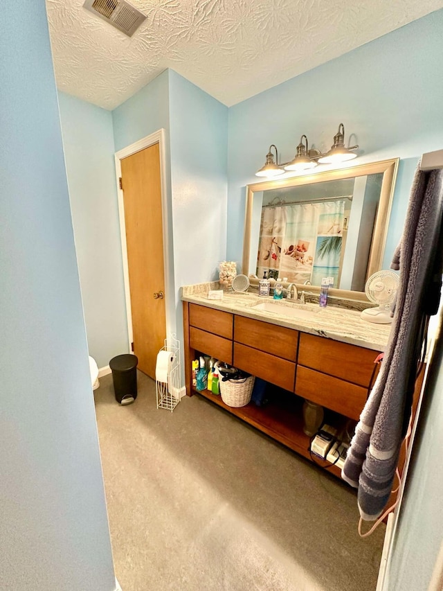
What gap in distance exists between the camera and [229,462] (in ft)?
4.75

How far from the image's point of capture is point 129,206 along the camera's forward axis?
84.6 inches

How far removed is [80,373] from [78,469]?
1.00 ft

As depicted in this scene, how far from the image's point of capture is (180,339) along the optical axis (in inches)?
79.0

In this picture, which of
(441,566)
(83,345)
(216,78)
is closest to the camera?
(441,566)

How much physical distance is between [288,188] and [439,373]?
1613 mm

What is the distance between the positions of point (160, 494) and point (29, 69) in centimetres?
174

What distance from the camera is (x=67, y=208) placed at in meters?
0.56

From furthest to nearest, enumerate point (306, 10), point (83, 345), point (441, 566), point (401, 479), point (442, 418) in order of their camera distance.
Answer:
1. point (306, 10)
2. point (401, 479)
3. point (83, 345)
4. point (442, 418)
5. point (441, 566)

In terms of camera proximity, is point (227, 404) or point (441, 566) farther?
point (227, 404)

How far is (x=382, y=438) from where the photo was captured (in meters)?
0.57

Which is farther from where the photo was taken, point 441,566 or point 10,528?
point 10,528

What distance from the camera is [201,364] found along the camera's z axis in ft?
6.68

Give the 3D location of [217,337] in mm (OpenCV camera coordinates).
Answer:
(-34, 317, 1745)

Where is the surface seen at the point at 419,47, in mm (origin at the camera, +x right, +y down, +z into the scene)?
(1054, -1321, 1220)

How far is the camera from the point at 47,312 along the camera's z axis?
1.84ft

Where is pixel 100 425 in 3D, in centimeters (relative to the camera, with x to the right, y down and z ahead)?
(-92, 98, 174)

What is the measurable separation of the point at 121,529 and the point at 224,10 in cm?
263

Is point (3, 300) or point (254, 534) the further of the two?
point (254, 534)

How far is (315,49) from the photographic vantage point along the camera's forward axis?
1.41 m

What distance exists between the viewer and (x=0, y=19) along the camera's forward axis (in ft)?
1.39

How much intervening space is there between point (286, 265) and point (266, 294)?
11.4 inches

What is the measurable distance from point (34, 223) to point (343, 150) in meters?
1.63
